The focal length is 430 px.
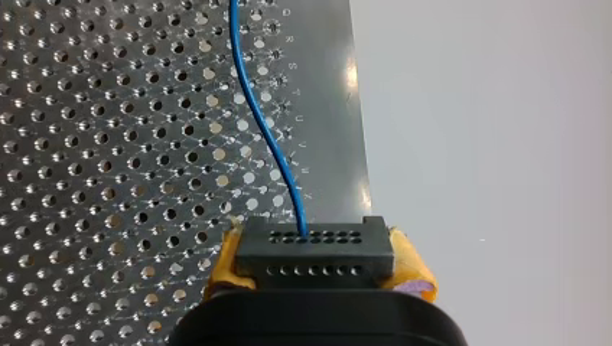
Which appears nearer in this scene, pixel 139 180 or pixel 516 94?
pixel 139 180

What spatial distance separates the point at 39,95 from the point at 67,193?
7.1cm

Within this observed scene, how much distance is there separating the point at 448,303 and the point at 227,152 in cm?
21.2

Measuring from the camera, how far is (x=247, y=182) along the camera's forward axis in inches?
12.81

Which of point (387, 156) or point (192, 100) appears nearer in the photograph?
point (192, 100)

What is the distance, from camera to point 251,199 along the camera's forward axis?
0.326 metres

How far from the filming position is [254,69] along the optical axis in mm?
325

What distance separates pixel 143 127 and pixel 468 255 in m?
0.270

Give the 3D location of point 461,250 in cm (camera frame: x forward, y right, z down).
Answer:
(35.1, 12.3, 5.2)

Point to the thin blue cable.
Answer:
(267, 136)

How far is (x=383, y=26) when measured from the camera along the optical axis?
13.40 inches

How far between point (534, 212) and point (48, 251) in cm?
37.4

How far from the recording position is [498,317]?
35.6 centimetres

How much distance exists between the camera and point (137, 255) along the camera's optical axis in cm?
31.5

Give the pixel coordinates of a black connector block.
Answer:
[315,250]

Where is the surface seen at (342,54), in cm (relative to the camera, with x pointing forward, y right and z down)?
(33.5, 2.7, -10.1)

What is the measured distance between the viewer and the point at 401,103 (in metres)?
0.344

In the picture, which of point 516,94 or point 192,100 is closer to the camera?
point 192,100

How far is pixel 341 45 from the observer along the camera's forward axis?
33.5 cm
